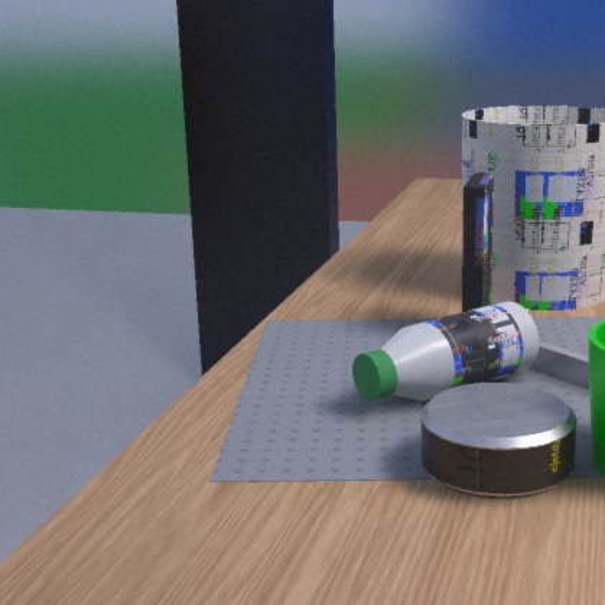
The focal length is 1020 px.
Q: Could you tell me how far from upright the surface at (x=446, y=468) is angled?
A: 0 degrees
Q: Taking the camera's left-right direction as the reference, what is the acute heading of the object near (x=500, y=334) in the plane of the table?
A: 33 degrees
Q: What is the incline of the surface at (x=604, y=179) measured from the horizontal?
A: 88 degrees
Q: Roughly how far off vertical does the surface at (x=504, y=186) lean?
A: 2 degrees
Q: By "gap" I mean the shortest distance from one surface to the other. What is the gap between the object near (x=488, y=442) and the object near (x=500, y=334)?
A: 0.041 m
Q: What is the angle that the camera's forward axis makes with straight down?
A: 73 degrees
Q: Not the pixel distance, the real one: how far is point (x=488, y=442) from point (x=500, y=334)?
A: 0.157 m
